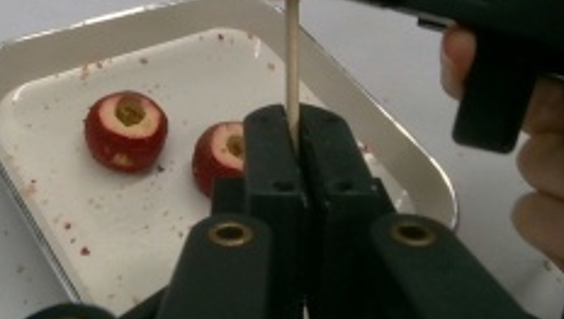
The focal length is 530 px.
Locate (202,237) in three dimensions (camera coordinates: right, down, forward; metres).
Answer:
(-0.010, 0.010, 0.069)

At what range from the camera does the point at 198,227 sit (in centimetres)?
7.1

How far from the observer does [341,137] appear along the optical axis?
0.299ft

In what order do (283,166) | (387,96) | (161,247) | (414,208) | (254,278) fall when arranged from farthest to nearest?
(387,96) > (414,208) > (161,247) > (283,166) > (254,278)

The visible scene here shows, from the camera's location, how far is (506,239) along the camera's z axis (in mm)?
242

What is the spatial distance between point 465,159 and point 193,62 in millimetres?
140

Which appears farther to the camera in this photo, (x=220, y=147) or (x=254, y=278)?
(x=220, y=147)

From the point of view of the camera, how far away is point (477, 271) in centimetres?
6.4

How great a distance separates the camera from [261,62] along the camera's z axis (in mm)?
251

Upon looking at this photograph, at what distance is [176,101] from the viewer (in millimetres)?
217

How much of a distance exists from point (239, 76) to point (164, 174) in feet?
0.222

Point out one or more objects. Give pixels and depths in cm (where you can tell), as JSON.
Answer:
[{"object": "thin wooden skewer", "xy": [290, 59]}, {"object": "small metal tray", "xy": [13, 71], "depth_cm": 18.9}]

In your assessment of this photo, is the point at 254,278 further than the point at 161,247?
No

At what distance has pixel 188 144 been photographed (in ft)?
0.676

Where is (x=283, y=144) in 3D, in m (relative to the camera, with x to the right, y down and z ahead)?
(0.000, -0.003, 0.090)

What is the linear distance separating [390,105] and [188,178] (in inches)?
4.77

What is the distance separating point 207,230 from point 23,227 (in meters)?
0.122

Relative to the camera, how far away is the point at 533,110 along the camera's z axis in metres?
0.146
